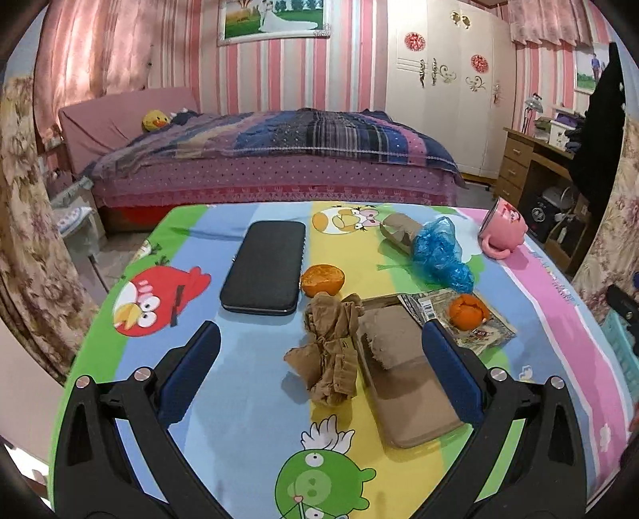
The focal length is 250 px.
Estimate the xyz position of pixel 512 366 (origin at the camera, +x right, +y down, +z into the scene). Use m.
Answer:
(0.191, 0.112, 0.169)

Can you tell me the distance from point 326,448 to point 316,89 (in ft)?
9.949

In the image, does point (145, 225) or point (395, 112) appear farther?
point (395, 112)

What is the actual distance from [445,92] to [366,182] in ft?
5.988

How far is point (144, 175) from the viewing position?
988mm

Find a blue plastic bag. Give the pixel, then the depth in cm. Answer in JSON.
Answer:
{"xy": [439, 255], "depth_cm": 26.0}

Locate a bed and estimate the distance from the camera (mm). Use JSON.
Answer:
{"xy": [271, 159], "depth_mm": 981}

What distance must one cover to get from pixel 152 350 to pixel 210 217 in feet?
0.819

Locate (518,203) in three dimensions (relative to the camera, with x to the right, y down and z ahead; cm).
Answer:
(165.9, -42.6, 153.5)

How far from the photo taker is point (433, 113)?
195.7 centimetres

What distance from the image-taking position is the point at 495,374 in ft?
0.197

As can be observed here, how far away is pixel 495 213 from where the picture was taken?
305 millimetres

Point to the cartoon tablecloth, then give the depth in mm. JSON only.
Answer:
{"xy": [248, 415], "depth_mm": 151}

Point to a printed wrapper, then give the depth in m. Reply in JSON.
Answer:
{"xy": [479, 331], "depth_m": 0.203}

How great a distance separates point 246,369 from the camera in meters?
0.184

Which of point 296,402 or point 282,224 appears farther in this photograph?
point 282,224

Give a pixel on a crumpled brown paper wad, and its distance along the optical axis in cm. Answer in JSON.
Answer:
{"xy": [329, 351], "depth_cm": 16.3}

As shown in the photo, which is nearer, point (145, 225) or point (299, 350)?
point (299, 350)

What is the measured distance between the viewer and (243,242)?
300 millimetres

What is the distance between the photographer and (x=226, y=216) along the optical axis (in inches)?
15.03

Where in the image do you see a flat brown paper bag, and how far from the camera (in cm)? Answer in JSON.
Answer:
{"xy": [403, 379], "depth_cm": 17.4}

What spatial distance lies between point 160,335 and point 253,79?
119.82 inches

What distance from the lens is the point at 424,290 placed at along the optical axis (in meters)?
0.263
